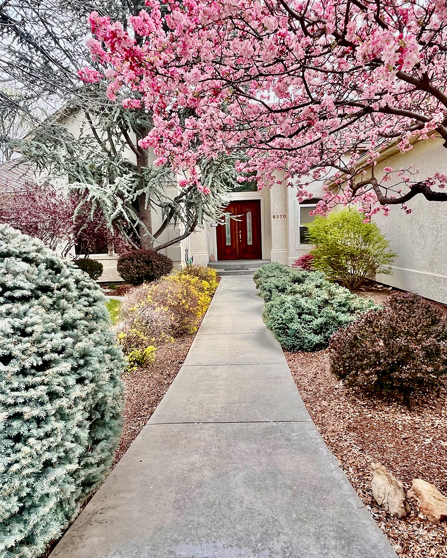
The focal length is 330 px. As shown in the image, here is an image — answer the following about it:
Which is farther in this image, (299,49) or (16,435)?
(299,49)

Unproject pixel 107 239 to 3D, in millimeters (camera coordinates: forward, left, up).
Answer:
(10250, 3555, 1231)

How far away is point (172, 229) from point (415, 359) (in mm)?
10472

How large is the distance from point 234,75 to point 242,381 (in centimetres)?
331

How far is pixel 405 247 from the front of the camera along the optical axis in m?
8.46

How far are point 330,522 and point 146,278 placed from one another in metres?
8.54

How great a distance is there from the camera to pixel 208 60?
3004mm

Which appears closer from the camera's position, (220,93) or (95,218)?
(220,93)

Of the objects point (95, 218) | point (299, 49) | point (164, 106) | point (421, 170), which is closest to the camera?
point (299, 49)

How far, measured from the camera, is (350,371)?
3.38m

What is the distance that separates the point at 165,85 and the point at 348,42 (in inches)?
70.6

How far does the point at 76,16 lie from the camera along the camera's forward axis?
17.1ft

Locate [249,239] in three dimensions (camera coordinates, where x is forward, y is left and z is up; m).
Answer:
(17.73, -1.37, 2.08)

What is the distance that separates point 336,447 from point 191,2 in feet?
13.0

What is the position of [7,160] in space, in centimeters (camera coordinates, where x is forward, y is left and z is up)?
(845, 548, 300)

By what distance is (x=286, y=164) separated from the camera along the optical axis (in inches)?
246

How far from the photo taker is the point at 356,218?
896cm

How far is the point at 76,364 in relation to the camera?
1.70 m

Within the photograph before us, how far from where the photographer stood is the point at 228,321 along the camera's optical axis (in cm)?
670

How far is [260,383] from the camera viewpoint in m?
3.76

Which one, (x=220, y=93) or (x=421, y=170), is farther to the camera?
(x=421, y=170)

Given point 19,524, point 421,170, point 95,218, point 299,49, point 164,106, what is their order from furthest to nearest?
point 95,218 > point 421,170 > point 164,106 > point 299,49 > point 19,524

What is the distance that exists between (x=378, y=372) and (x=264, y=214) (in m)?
14.9
